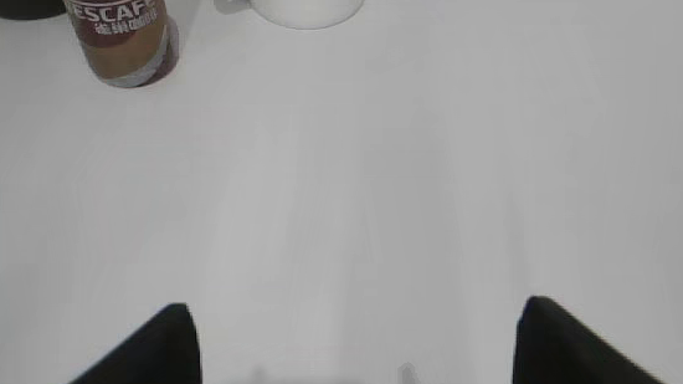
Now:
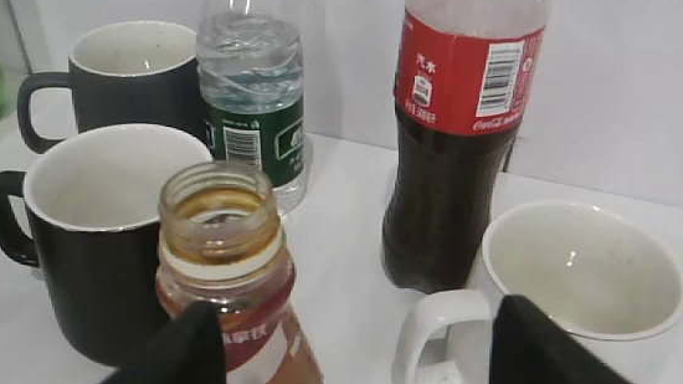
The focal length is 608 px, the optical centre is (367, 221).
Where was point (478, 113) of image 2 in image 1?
out of view
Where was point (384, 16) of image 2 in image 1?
out of view
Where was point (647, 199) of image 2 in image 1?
out of view
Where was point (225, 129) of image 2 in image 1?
out of view
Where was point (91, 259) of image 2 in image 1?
out of view
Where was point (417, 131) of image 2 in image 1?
out of view
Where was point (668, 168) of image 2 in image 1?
out of view
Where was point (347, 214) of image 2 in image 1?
out of view
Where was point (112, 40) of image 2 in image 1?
out of view
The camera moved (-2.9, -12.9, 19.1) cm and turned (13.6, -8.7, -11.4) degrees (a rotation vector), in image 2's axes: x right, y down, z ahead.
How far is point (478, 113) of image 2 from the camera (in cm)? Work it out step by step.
Same point in image 1: out of view, so can't triangulate
Estimated depth ≈ 24.9 cm
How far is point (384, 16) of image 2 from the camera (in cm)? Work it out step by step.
Same point in image 1: out of view, so can't triangulate
Estimated depth ≈ 37.5 cm
